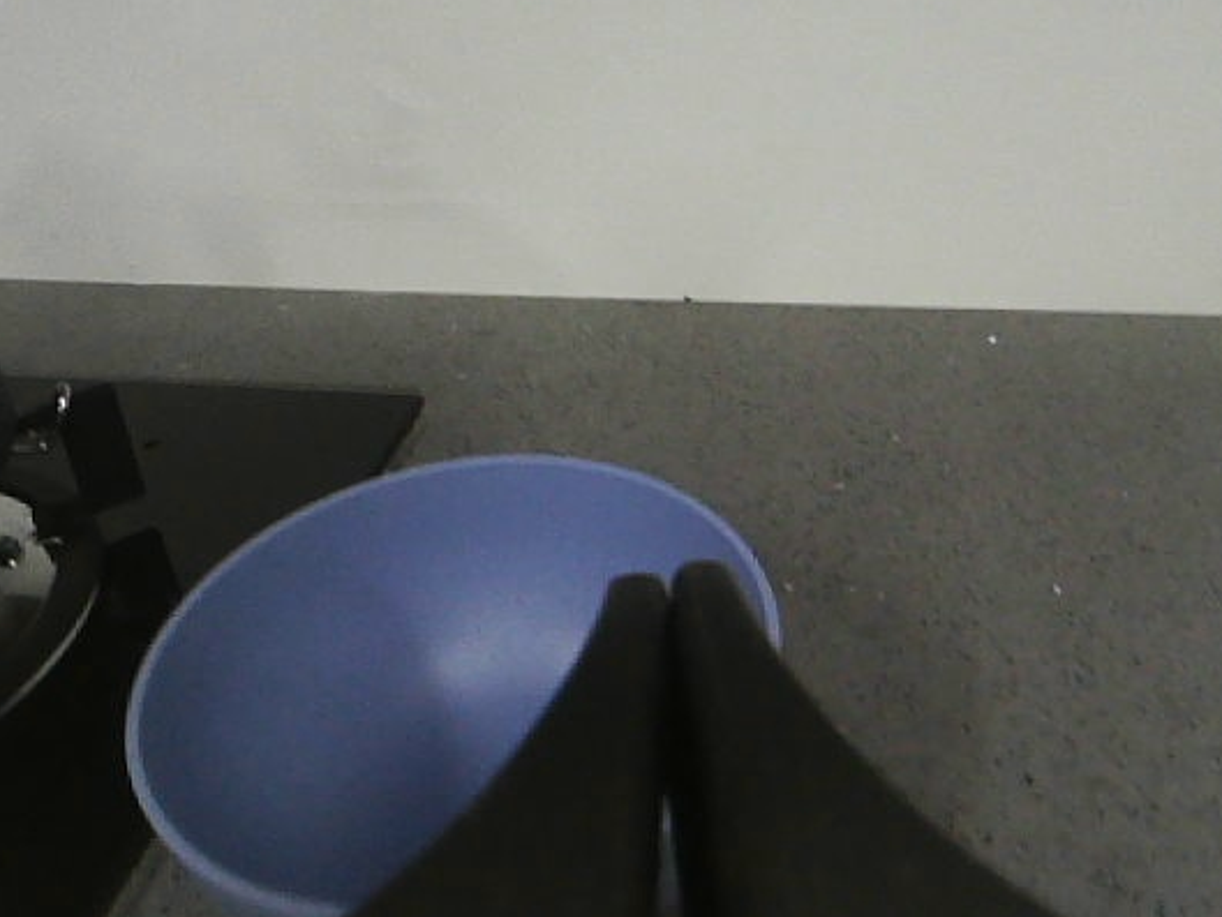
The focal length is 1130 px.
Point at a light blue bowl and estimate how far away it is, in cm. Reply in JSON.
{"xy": [345, 682], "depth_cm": 31.5}
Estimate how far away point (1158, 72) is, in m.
0.492
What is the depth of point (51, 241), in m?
0.612
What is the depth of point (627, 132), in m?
0.538
